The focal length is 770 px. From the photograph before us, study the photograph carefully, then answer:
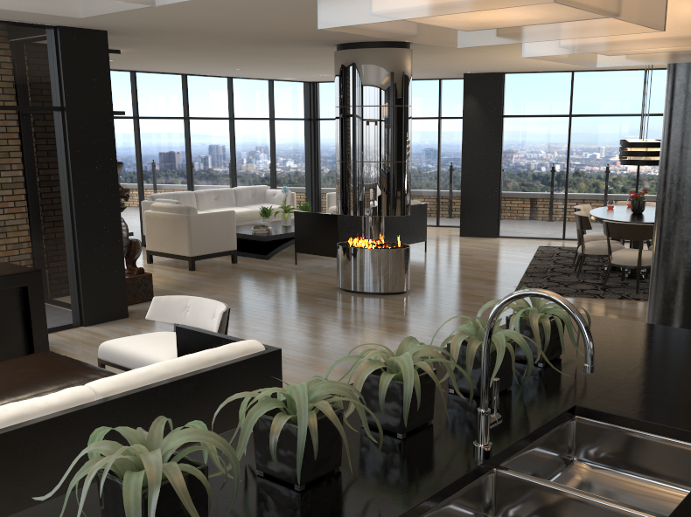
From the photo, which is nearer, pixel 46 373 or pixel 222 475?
pixel 222 475

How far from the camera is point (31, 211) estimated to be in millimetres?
7020

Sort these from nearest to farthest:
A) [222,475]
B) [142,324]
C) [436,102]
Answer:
1. [222,475]
2. [142,324]
3. [436,102]

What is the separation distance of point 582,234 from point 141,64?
6.43 m

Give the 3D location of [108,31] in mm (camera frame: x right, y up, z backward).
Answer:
(-2193, 2105, -7358)

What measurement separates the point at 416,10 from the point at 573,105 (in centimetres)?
1185

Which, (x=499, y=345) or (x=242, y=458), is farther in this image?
(x=499, y=345)

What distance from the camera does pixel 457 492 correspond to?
170 cm

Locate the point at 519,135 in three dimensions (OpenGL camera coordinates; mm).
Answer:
(2899, 2041, -12994)

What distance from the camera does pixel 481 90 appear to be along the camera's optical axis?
42.6 feet

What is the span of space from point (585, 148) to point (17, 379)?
10.5 meters

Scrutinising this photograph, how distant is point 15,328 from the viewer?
626 cm

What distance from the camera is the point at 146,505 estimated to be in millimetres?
1341

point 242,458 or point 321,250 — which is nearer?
point 242,458

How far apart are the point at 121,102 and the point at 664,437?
1137 cm

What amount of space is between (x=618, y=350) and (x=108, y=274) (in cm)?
586

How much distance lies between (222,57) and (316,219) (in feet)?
7.79

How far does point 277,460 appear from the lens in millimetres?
1687

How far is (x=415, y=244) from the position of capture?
498 inches

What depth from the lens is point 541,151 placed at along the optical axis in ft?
42.4

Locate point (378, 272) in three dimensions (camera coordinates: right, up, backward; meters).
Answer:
(0.37, -0.17, -8.67)

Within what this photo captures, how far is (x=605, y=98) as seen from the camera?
40.9ft

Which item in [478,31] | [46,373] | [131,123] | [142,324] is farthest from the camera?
[131,123]
